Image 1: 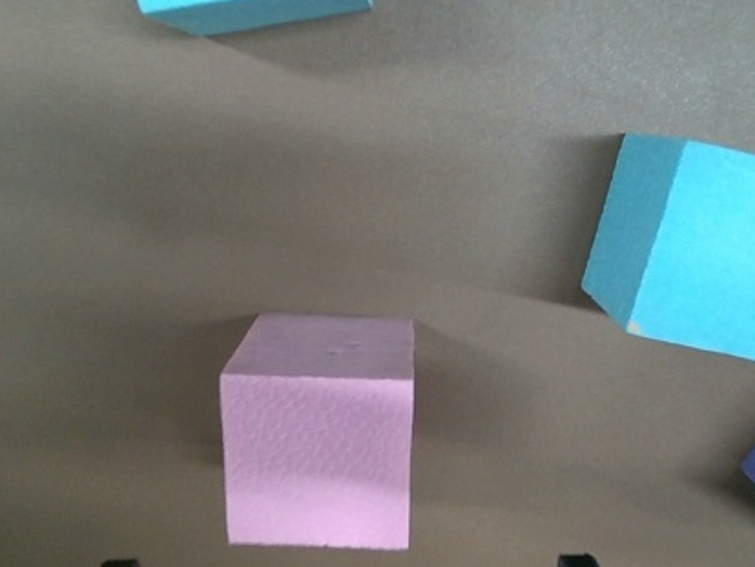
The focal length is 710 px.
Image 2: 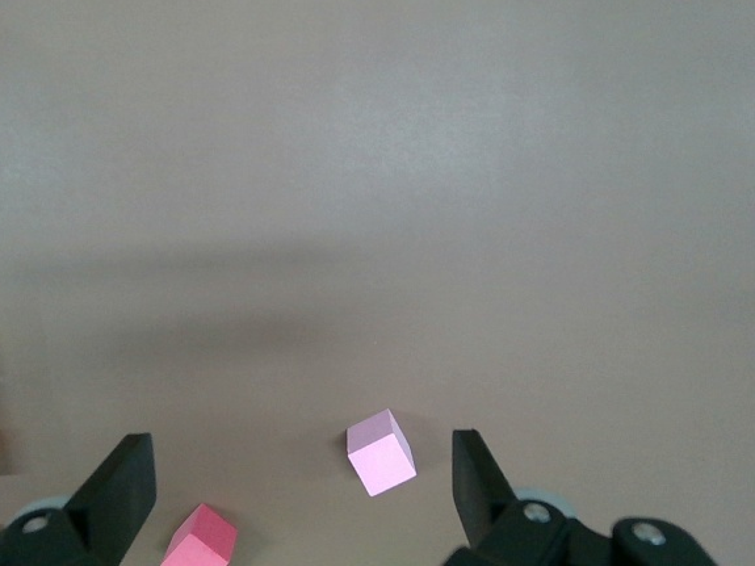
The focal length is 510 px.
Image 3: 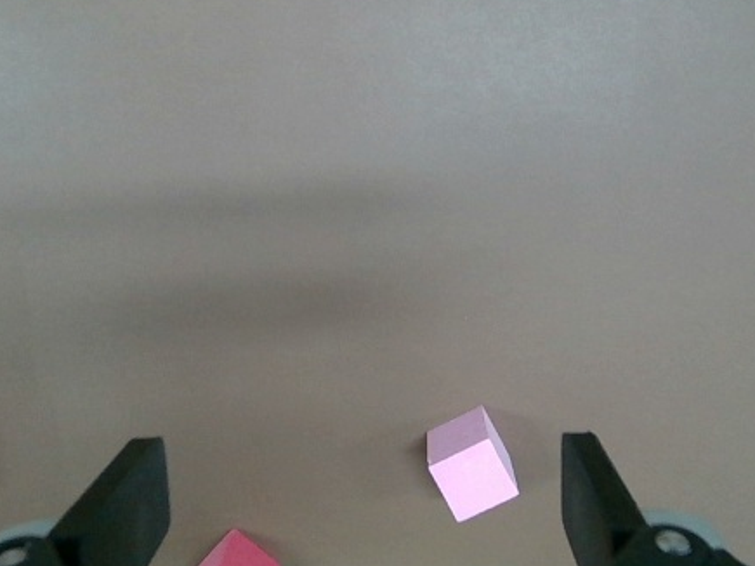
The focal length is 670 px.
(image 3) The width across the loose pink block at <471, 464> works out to 66 mm.
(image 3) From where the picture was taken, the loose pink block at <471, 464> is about 577 mm away.
